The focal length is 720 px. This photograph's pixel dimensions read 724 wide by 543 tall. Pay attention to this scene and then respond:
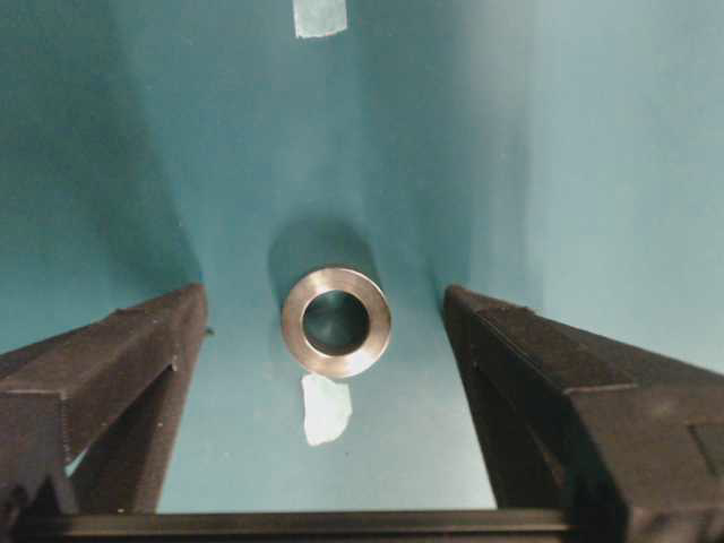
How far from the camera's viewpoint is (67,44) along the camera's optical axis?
0.504 ft

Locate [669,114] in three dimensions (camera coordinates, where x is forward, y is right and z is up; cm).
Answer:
(16.4, 7.3, 3.5)

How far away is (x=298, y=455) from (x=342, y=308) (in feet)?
0.135

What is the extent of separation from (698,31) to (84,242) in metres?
0.146

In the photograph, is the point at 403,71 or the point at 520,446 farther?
the point at 403,71

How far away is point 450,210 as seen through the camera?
0.165m

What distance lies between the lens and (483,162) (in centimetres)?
16.4

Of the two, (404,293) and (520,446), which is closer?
(520,446)

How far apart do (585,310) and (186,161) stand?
9.9cm

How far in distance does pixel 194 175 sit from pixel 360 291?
4.6 centimetres

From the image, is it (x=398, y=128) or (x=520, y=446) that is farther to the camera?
(x=398, y=128)

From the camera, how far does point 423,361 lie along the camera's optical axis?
0.554ft

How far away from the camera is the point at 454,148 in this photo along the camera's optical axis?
0.163 metres

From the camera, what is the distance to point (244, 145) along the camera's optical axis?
162mm

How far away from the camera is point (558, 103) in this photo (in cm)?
16.3

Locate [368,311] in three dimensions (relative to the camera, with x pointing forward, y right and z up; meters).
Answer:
(0.154, 0.004, -0.010)

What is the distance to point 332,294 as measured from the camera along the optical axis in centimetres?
15.8

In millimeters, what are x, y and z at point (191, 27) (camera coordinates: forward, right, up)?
(155, -34, 52)

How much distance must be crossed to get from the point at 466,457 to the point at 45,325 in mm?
104

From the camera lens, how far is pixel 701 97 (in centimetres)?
16.3

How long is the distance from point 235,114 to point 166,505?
0.094 meters
